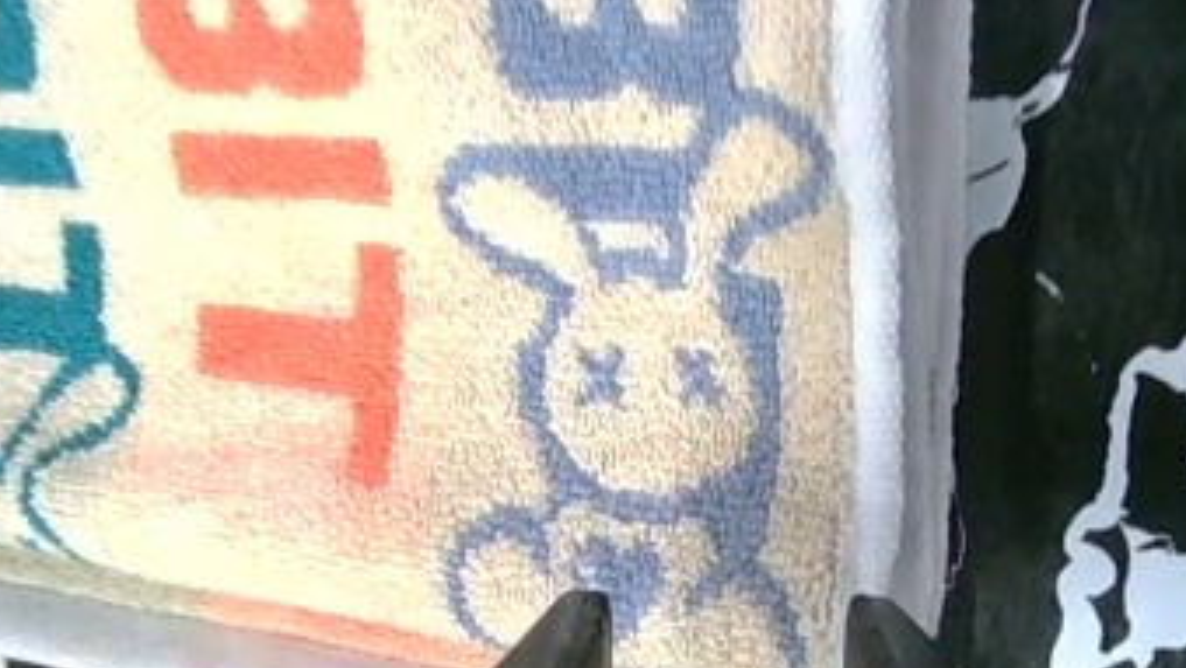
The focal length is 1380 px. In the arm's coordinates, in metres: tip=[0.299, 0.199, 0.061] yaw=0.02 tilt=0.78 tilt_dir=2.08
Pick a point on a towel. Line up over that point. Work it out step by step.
Towel: pixel (232, 278)
Going straight down, the gripper lands at: (827, 561)
Error right in the picture ≈ -0.096 m
Error up in the picture ≈ 0.034 m
Picture right, in the arm's axes = (cos(yaw), sin(yaw)) = (cos(0.02), sin(0.02)) = (1.000, 0.020)
Picture up, in the arm's axes = (-sin(yaw), cos(yaw)) = (-0.020, 1.000)
Move = error right × picture right + error up × picture up = -0.096 × (1.000, 0.020) + 0.034 × (-0.020, 1.000) = (-0.097, 0.032) m
Target = tip + move = (0.299, 0.199) + (-0.097, 0.032) = (0.202, 0.231) m
Distance to move = √((-0.097)² + 0.032²) = 0.102 m
Lined up already (within 0.02 m)? 0.102 ≥ 0.02, so no
